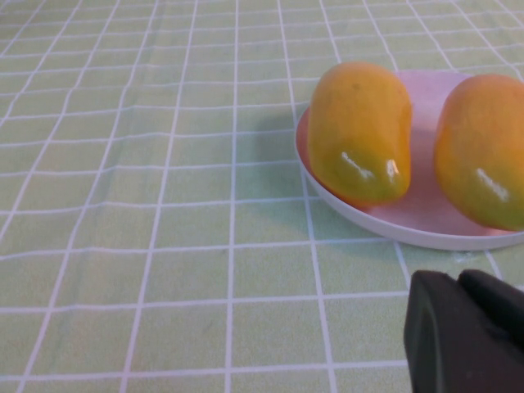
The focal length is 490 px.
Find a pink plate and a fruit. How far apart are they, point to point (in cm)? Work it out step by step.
Pink plate: pixel (422, 220), depth ≈ 29.4 cm
Fruit: pixel (361, 110), depth ≈ 29.0 cm
Gap in the image plane ≈ 7.4 cm
Depth gap = 29.4 - 29.0 = 0.4 cm
Distance = sqrt(gap in the image plane^2 + depth gap^2) = sqrt(7.4^2 + 0.4^2) = 7.4 cm
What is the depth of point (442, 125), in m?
0.29
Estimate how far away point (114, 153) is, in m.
0.37
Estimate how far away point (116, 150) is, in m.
0.37
